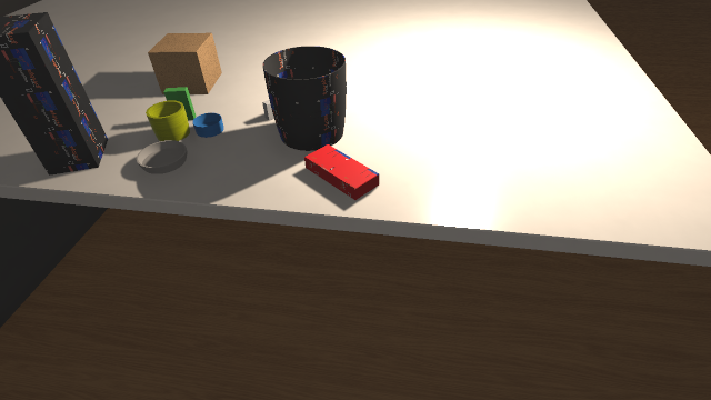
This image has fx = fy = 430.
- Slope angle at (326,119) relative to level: 85 degrees
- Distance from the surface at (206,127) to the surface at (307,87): 9.3 inches
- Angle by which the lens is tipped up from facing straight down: 49 degrees
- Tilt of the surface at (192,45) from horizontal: 1 degree
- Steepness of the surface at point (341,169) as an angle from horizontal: 0 degrees
